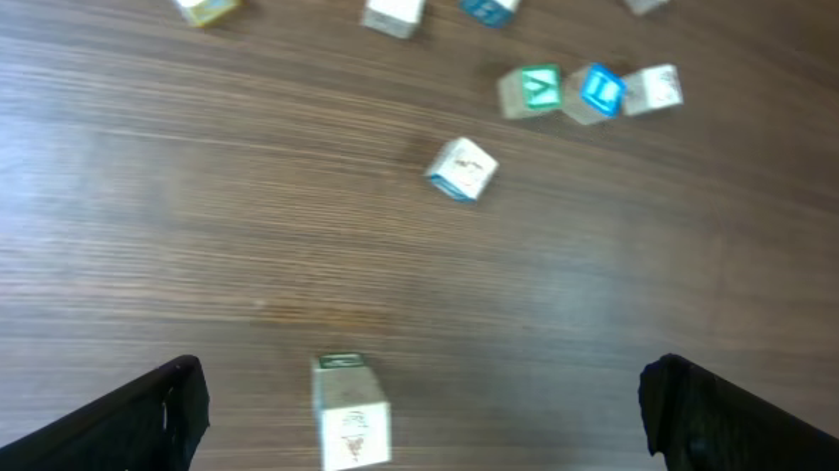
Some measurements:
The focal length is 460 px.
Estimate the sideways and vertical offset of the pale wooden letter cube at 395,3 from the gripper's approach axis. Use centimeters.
Move the gripper 2.3 centimeters to the left and 6.6 centimeters up.
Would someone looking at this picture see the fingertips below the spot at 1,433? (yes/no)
No.
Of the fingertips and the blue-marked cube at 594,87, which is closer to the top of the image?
The blue-marked cube at 594,87 is closer to the top edge than the fingertips.
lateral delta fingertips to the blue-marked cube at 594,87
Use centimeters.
Maybe 11.5 centimeters to the right.
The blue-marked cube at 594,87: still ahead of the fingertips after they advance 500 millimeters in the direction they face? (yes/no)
No.
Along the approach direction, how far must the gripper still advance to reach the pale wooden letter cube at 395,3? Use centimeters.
24.1 centimeters or so.
